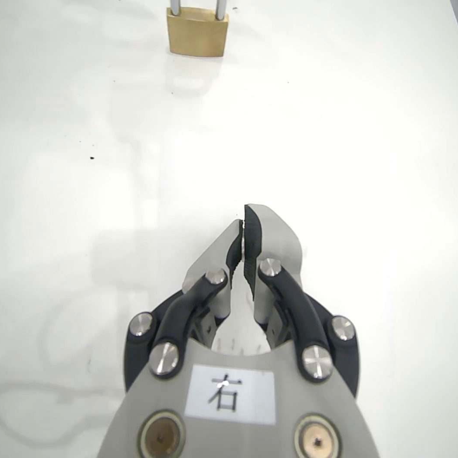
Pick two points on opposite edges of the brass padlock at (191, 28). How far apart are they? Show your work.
Real size ≈ 4.5 cm
Edge pixels: (167, 28), (227, 28)
Apparent size = 227 − 167 = 60 px
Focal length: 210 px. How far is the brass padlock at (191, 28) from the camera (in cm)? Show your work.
Depth = focal length × real size / apparent size = 210 × 4.5 / 60 = 15.8 cm
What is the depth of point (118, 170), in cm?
14.6
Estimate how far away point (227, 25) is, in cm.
14.7
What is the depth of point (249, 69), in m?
0.18
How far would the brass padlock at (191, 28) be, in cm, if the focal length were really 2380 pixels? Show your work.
Depth = focal length × real size / apparent size = 2380 × 4.5 / 60 = 178.5 cm
